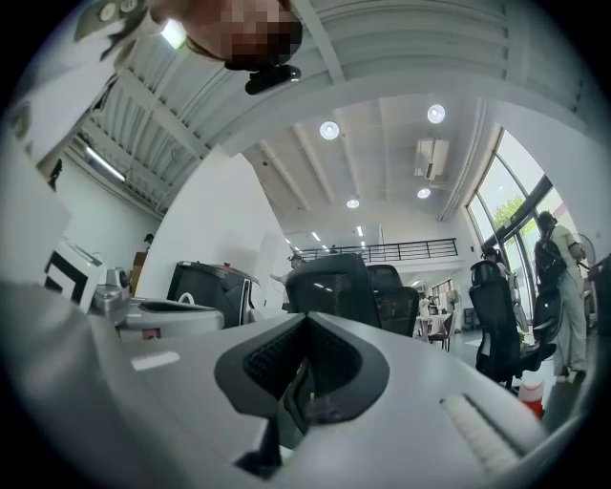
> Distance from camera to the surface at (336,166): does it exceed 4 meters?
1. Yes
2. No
1.
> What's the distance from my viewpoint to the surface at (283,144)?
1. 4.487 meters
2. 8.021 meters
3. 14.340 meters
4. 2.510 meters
1.
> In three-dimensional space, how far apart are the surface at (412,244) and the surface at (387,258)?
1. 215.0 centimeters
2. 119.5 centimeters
2.
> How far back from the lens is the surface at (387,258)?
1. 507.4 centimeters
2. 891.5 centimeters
1.
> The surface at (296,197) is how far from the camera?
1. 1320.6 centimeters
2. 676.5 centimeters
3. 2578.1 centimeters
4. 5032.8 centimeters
2.
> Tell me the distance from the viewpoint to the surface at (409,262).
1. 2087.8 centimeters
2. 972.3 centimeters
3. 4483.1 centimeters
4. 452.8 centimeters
4.
